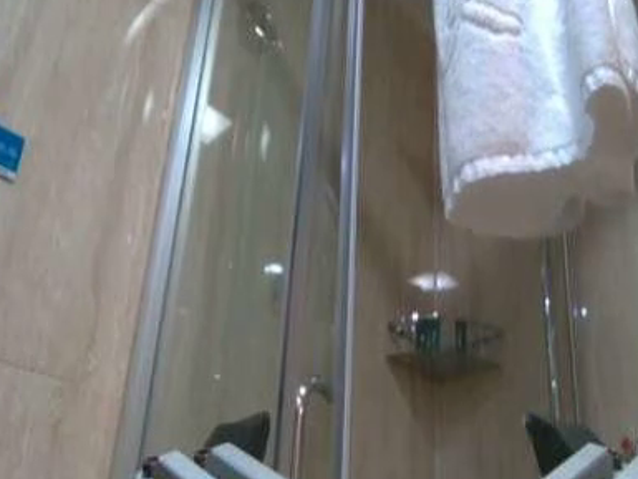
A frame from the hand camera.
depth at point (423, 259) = 155.4 centimeters
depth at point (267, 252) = 79.8 centimeters
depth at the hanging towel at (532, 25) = 54.2 centimeters
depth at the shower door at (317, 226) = 69.1 centimeters
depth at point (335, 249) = 67.5 centimeters
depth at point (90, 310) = 90.9 centimeters
